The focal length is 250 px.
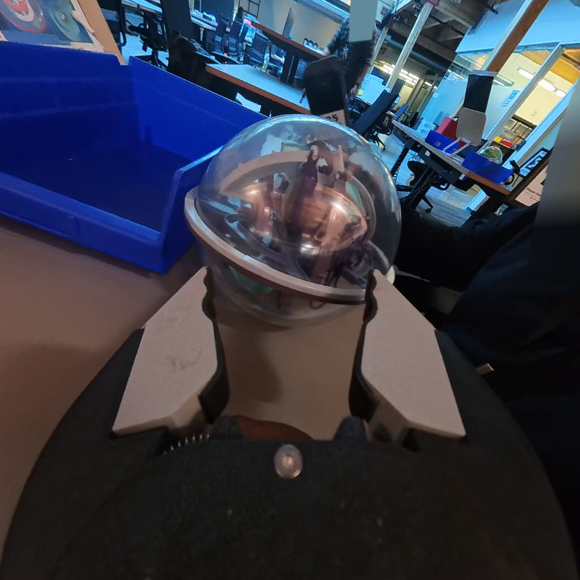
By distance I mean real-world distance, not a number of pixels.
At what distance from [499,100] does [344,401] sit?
21.923 ft

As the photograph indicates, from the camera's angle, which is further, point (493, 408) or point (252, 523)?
point (493, 408)

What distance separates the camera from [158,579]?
37 millimetres

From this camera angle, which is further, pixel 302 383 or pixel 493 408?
pixel 302 383

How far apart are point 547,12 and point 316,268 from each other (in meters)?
6.743

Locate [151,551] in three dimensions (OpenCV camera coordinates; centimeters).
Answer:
(-2.2, 4.2, 3.9)

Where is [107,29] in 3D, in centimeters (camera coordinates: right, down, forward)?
(-26.9, -38.5, 36.4)

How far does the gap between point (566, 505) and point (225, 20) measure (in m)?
7.207

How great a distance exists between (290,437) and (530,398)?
22.2 cm

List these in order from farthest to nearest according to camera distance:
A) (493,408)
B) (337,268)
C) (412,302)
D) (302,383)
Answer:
(412,302) → (302,383) → (337,268) → (493,408)

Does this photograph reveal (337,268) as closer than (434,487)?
No

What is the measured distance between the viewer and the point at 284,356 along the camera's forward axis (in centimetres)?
21.1

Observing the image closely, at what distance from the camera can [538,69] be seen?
3830mm

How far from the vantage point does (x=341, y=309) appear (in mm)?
158

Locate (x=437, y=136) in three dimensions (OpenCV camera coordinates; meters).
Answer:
(1.443, -1.503, 2.392)

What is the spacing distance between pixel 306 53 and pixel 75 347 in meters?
2.756

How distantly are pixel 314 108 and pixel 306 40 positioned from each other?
628.5 cm

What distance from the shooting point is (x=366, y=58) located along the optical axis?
2533mm

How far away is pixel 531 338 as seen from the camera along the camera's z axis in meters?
0.240

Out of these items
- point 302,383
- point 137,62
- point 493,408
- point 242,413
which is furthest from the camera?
point 137,62

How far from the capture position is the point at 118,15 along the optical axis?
2747mm

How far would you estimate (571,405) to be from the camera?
0.639 ft

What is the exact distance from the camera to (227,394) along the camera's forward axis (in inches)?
3.20
